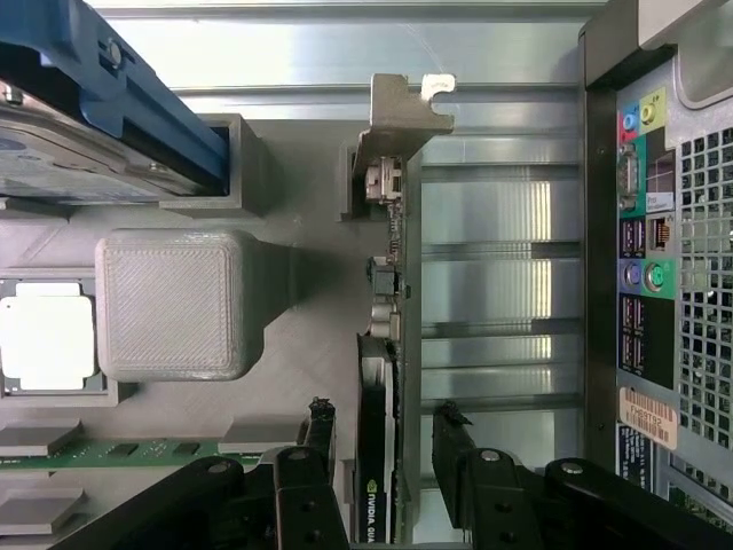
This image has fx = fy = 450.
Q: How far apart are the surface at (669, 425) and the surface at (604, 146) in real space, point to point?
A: About 12.7 cm, straight-line.
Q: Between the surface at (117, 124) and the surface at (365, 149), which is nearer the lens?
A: The nearer one is the surface at (117, 124).
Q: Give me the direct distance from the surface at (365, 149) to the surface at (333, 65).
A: Estimated: 12.0 cm.
